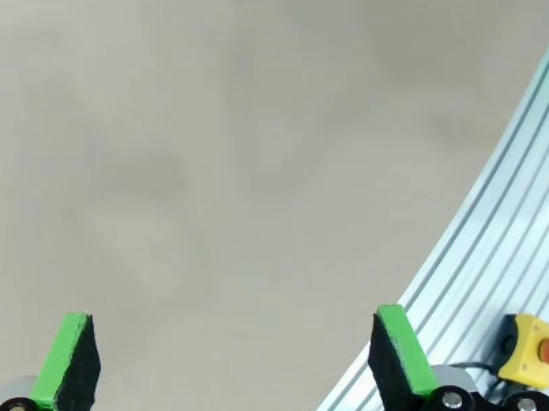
For this image, determine the depth of the yellow stop button box near x=544, y=353. No need to be exact. Write numbers in words.
twenty inches
For this image, determine the depth of point x=134, y=302. No need to be exact. Write numbers in words.
fourteen inches
For this image, determine the depth of point x=256, y=305. No need to be exact. Write numbers in words.
fifteen inches
For this image, determine the depth of point x=300, y=312. No need to be exact. Write numbers in words.
fifteen inches
For this image, determine the depth of point x=354, y=150. No need to be exact. Write numbers in words.
fifteen inches
